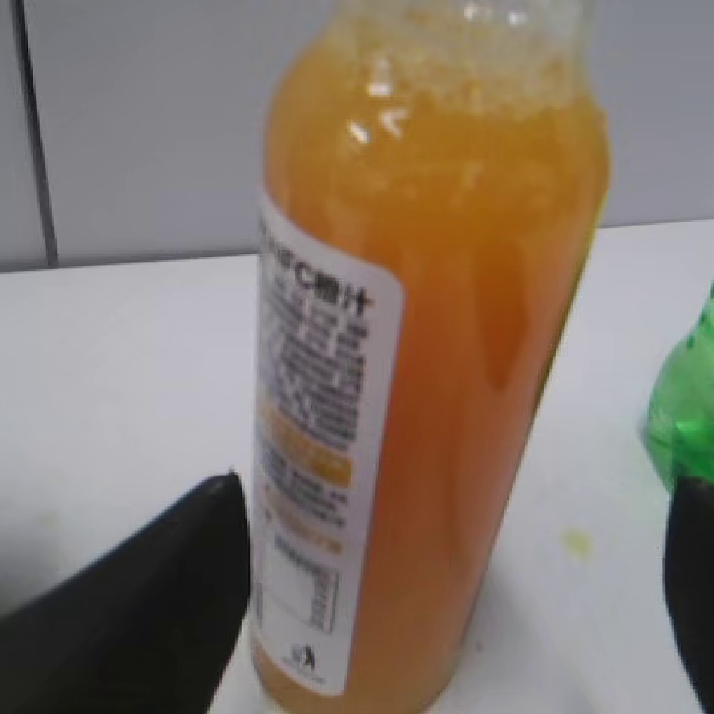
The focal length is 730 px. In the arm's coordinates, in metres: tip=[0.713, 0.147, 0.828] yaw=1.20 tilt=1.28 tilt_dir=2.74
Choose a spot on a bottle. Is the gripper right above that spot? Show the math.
Bottle: pixel (427, 342)
Going straight down, the gripper lands at: (427, 688)
Error right in the image ≈ -0.009 m
Error up in the image ≈ 0.006 m
Image right, in the arm's axes = (cos(yaw), sin(yaw)) = (cos(1.20), sin(1.20)) = (0.362, 0.932)
Image up, in the arm's axes = (-sin(yaw), cos(yaw)) = (-0.932, 0.362)
Move = error right × image right + error up × image up = -0.009 × (0.362, 0.932) + 0.006 × (-0.932, 0.362) = (-0.009, -0.006) m
Target = tip + move = (0.713, 0.147) + (-0.009, -0.006) = (0.704, 0.141) m
Length of the move = √((-0.009)² + (-0.006)²) = 0.011 m
Lined up (within 0.02 m)? 0.011 < 0.02, so yes
